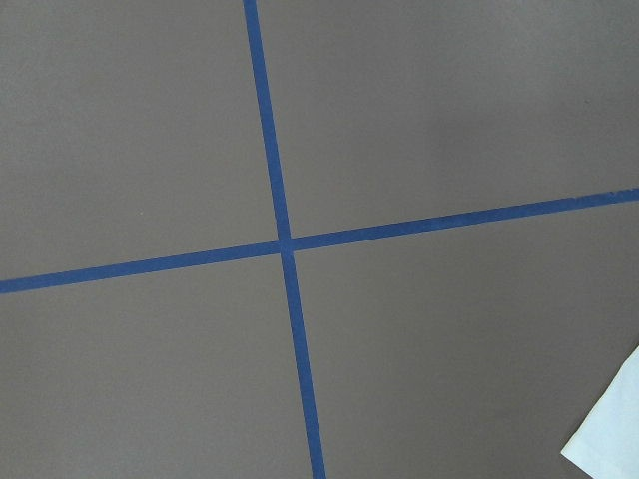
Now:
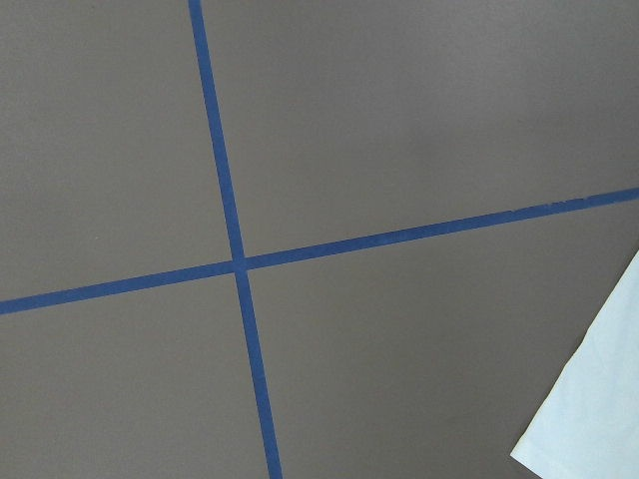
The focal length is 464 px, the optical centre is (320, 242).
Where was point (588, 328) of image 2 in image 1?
out of view
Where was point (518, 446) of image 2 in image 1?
[570, 444]
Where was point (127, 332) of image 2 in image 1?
[170, 310]
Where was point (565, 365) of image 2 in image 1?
[622, 364]
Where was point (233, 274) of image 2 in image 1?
[279, 255]
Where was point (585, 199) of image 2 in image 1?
out of view
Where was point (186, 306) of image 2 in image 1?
[230, 286]
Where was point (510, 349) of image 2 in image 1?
[566, 344]
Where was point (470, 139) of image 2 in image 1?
[533, 119]
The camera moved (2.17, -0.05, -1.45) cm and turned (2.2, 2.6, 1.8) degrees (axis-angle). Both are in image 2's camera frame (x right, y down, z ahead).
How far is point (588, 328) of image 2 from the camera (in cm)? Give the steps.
In image 1: out of view, so can't triangulate
Depth ≈ 39.2 cm
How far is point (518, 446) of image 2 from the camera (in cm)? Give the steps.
In image 1: (570, 444)
Lens distortion: small
With the camera's turn undone = (570, 444) rotated by (-2.2, -2.6, -1.8) degrees = (554, 453)
Parallax in x = 554 - 518 = 36 px
Pixels from centre = 554 - 320 = 234 px
Depth = (focal length · move right - pixels from centre · move ahead) / parallax = (464 · 2.17 - 234 · (-1.45)) / 36 = (1006.88 - (-339.3)) / 36 = 1346.18 / 36 = 37.4 cm
